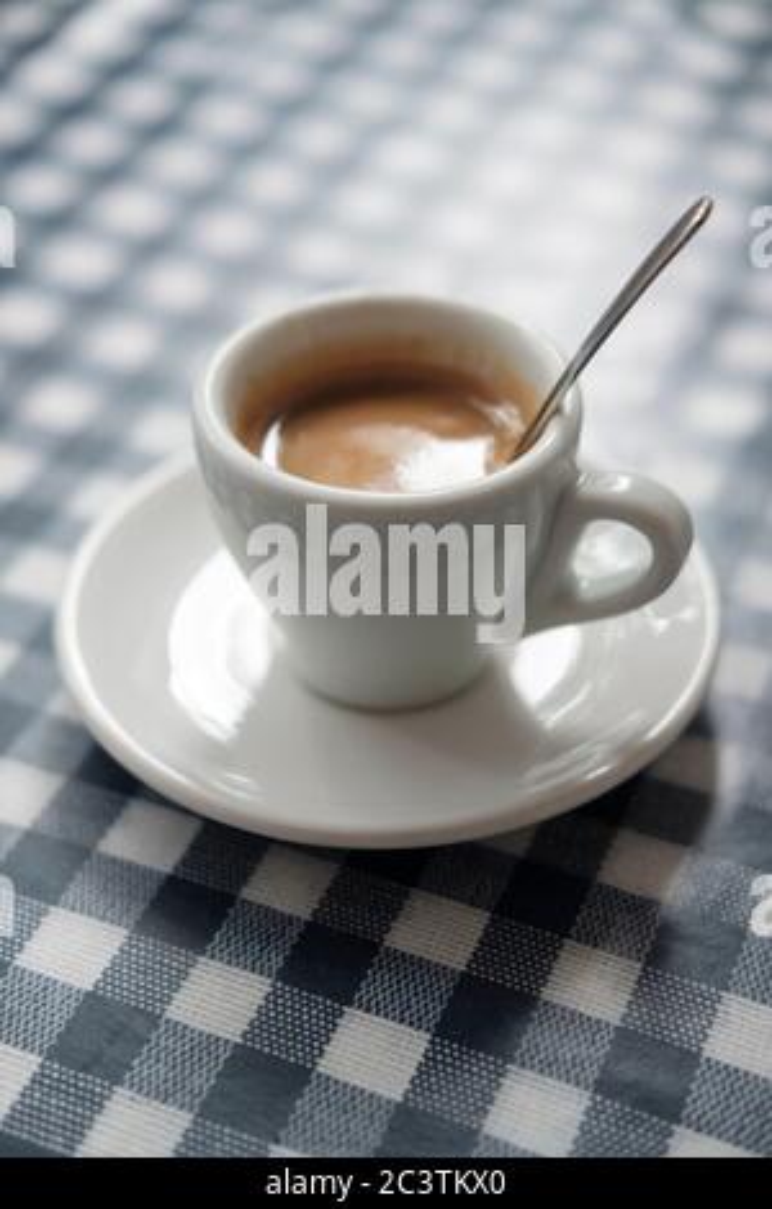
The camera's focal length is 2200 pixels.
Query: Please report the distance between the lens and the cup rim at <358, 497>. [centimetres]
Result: 35.7
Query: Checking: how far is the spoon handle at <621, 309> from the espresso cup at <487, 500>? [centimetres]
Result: 4.1
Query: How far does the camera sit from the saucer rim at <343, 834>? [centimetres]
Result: 36.4
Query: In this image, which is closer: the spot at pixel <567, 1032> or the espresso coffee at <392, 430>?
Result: spot at pixel <567, 1032>
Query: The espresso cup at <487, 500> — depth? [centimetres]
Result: 36.0
